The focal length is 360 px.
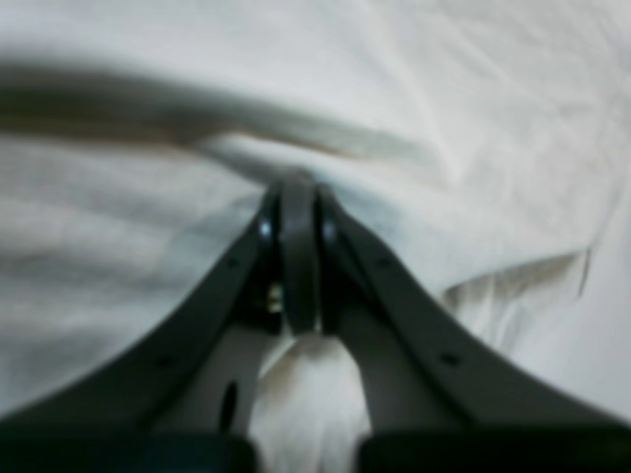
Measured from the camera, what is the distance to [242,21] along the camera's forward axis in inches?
4.45

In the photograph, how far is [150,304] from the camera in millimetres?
114

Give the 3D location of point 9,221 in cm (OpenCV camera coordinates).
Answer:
(-8.6, -0.4, 9.9)

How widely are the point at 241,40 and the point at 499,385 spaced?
0.114m

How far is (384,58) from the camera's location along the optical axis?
0.130 m

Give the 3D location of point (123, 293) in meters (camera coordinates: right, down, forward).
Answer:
(-0.060, 0.018, 0.112)

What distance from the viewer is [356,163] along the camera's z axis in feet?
0.435

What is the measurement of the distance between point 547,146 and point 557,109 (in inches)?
0.66

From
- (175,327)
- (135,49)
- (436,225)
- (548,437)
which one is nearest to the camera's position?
(548,437)

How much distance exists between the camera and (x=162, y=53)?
103 millimetres

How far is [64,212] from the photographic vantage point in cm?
10.4

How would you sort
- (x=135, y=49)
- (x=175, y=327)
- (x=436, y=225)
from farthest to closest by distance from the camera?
(x=436, y=225)
(x=135, y=49)
(x=175, y=327)

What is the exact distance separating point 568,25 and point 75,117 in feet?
0.628

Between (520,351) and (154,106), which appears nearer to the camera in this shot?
(154,106)

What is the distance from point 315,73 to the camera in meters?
0.121

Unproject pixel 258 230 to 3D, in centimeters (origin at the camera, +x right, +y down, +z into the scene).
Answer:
(-1.5, -0.1, 9.4)

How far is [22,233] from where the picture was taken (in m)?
0.100

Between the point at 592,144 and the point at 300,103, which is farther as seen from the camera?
the point at 592,144

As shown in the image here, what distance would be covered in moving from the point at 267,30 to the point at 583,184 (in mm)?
151

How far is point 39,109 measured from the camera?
0.325 feet

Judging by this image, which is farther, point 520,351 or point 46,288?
point 520,351
